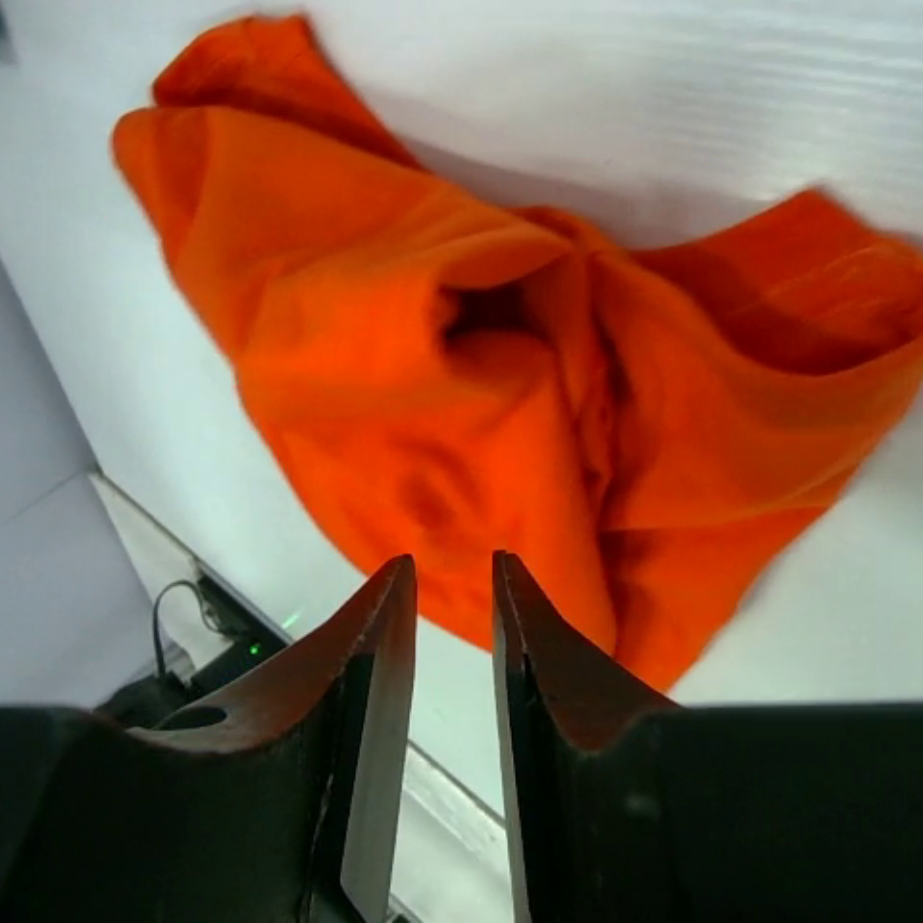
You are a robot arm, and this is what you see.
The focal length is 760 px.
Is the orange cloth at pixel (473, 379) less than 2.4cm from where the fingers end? no
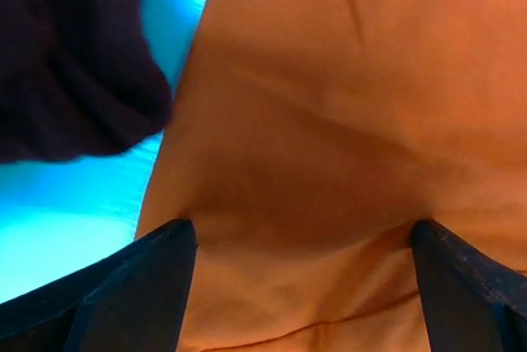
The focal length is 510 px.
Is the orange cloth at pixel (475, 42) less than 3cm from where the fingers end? no
